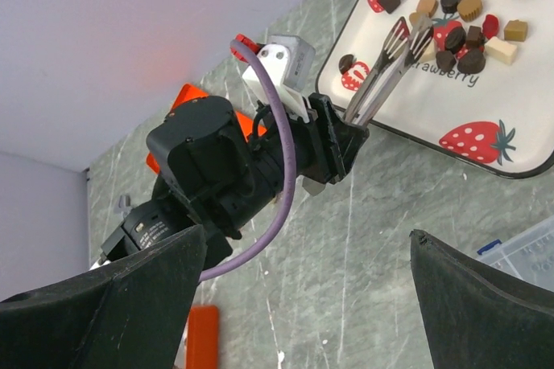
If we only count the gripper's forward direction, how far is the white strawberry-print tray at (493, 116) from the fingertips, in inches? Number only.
10.4
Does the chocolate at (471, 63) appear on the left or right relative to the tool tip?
right
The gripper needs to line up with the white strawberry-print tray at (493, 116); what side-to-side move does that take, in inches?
right 8.7
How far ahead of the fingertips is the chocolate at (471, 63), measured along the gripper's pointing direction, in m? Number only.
0.326
